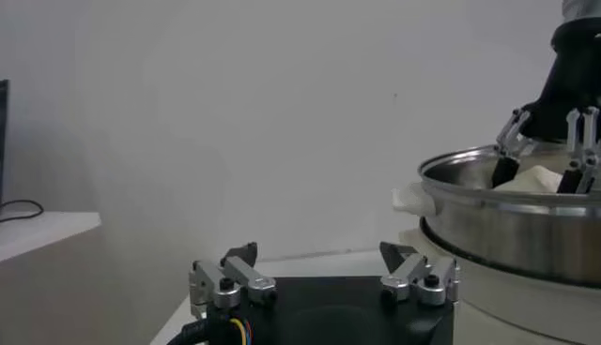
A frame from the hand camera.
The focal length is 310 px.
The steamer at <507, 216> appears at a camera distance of 10.2 in.
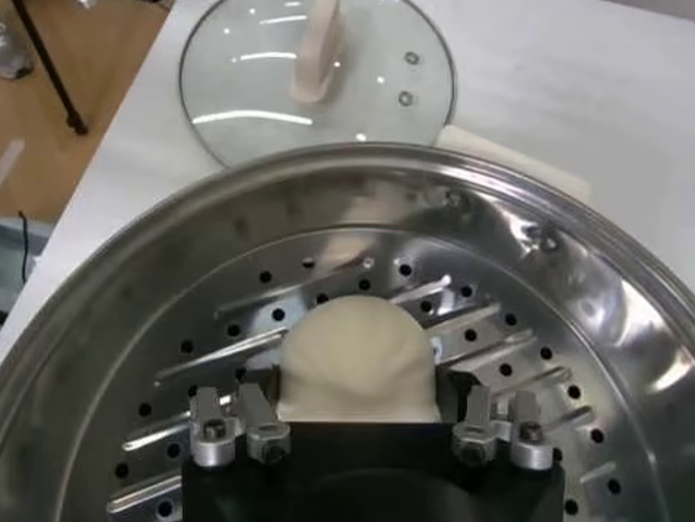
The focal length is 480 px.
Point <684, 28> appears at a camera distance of 22.0 in.
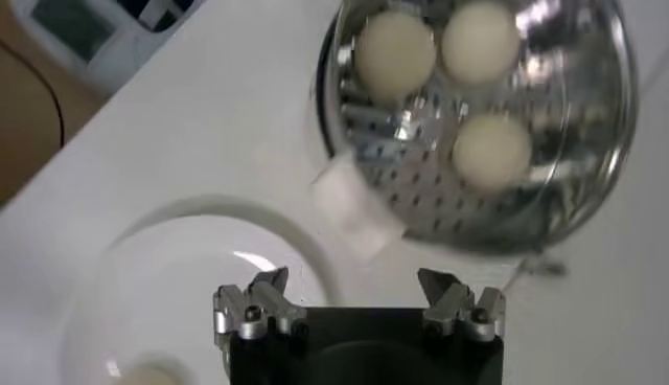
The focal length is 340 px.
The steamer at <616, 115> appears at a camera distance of 12.5 in.
